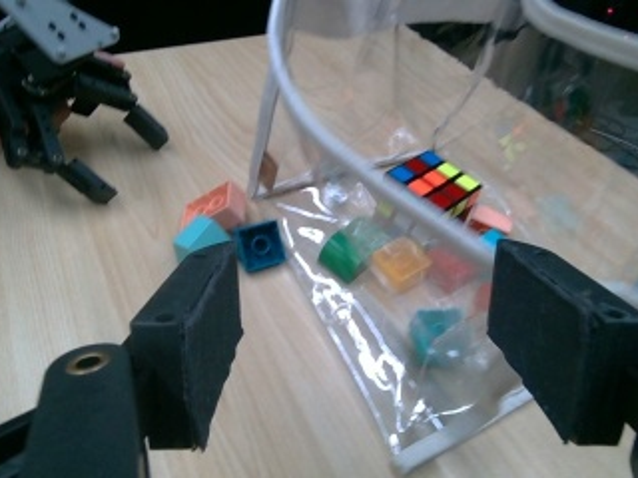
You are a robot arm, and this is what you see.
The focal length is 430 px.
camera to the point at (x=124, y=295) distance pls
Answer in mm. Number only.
301

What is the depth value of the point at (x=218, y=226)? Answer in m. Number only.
0.314

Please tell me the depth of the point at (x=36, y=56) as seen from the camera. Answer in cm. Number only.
31.5

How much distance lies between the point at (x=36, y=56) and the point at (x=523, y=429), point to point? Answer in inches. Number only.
16.4

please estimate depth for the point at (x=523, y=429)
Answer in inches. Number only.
10.3

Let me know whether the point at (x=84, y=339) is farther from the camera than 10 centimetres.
yep

